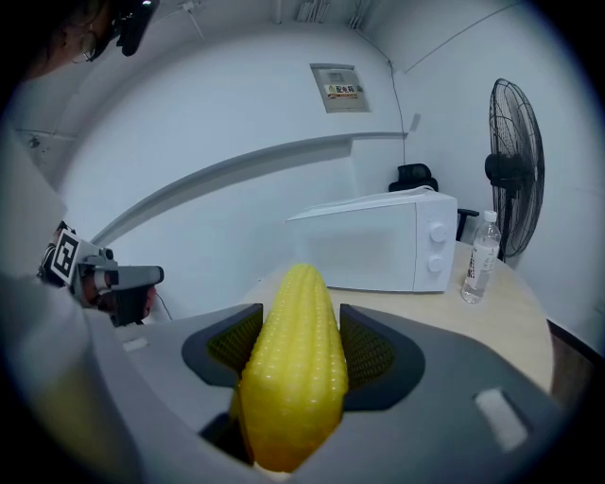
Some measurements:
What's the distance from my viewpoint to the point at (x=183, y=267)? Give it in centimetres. 116.7 centimetres
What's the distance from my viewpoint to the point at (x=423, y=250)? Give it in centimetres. 27.4 centimetres
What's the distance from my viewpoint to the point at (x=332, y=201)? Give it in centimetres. 126.0 centimetres
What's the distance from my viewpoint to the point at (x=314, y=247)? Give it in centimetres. 43.0 centimetres
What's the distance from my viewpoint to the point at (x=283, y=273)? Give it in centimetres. 66.9 centimetres
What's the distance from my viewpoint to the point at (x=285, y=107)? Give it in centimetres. 86.7 centimetres
